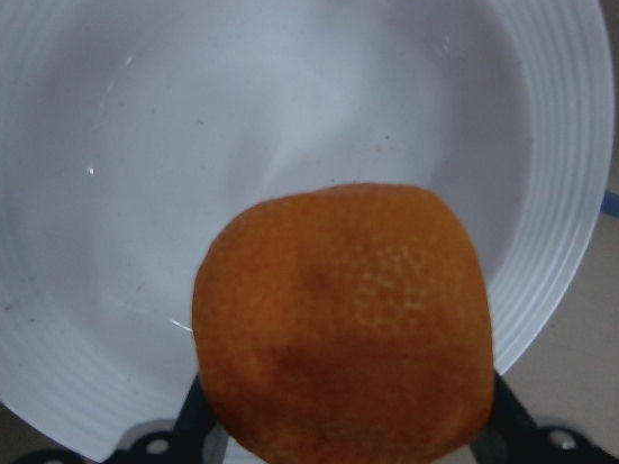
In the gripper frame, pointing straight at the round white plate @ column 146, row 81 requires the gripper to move up.
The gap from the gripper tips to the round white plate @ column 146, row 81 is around 4 inches.
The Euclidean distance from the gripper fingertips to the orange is 2 inches.
